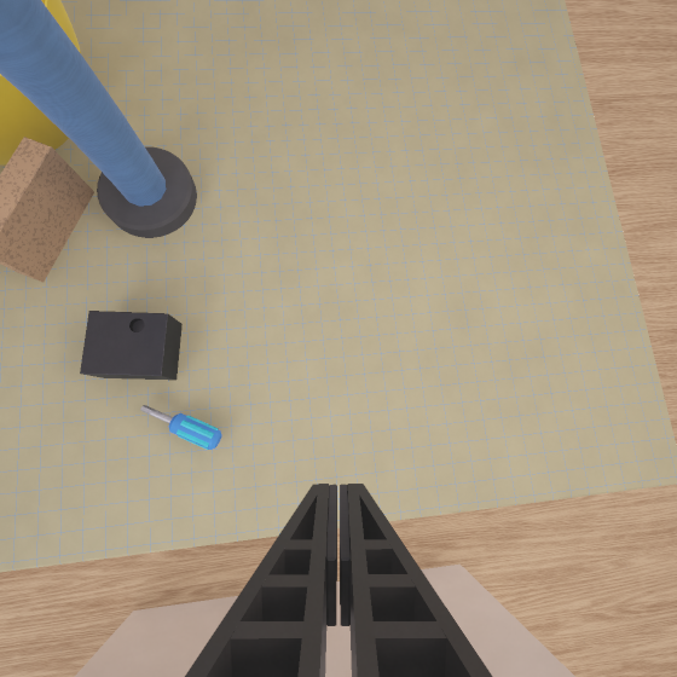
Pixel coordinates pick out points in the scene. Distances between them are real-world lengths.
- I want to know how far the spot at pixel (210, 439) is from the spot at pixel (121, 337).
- 0.11 m
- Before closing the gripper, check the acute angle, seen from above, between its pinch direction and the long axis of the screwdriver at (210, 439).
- 24°
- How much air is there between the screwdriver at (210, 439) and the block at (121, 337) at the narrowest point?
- 0.02 m
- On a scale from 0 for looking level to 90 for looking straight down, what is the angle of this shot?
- 78°
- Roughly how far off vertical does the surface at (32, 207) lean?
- 0°
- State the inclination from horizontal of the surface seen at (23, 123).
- 81°
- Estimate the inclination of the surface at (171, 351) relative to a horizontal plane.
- 90°
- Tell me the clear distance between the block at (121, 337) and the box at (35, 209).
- 0.08 m
